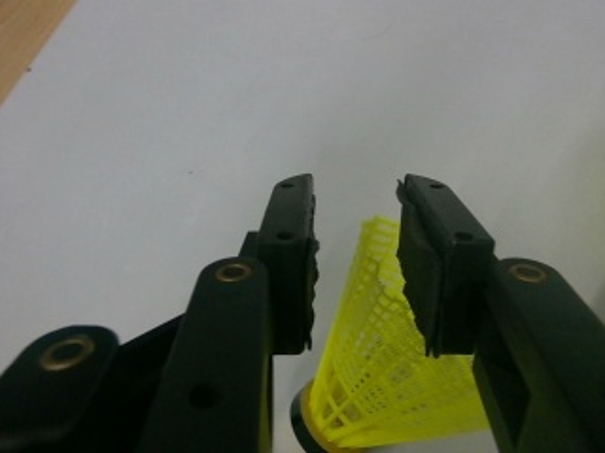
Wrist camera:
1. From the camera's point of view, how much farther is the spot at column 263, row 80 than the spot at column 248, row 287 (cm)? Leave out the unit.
11.3
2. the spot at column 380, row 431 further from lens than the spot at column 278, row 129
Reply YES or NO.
NO.
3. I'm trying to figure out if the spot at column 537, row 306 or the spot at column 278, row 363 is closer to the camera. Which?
spot at column 537, row 306
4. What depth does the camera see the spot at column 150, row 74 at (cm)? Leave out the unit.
20.8
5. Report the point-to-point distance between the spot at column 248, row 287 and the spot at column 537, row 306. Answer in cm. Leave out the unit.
4.9
